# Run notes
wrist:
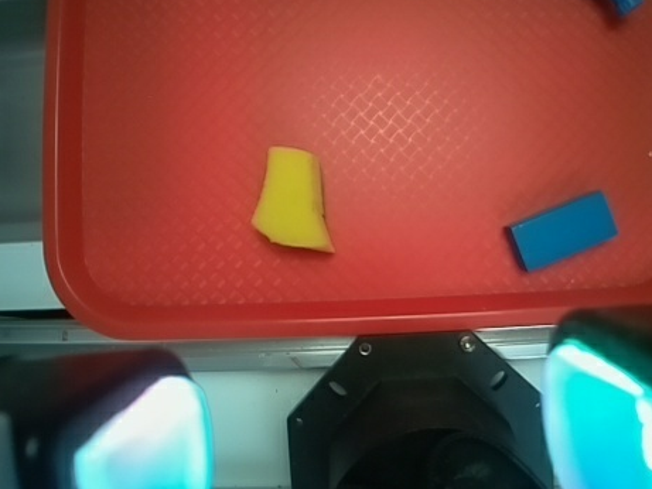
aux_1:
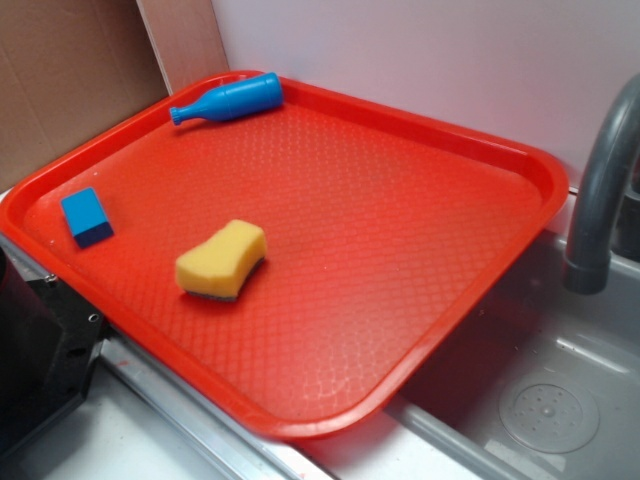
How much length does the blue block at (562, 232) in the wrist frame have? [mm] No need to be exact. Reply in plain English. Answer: 69 millimeters end to end.
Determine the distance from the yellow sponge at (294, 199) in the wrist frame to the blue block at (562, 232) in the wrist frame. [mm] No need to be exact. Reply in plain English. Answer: Roughly 172 millimeters in a straight line.
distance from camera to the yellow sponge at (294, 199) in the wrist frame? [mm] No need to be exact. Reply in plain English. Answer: It's about 296 millimeters away.
